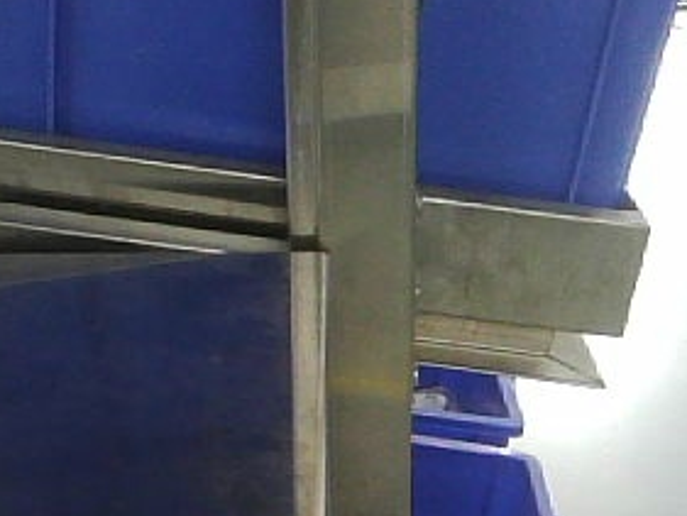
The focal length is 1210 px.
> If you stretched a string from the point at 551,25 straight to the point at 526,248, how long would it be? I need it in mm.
I'd say 112 millimeters.
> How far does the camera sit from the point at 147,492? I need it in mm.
About 401 millimeters from the camera.
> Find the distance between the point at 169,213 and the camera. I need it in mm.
Approximately 631 millimeters.
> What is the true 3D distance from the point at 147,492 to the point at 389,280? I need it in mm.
That's roughly 297 millimeters.
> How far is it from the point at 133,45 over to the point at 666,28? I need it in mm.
Best guess: 273 millimeters.
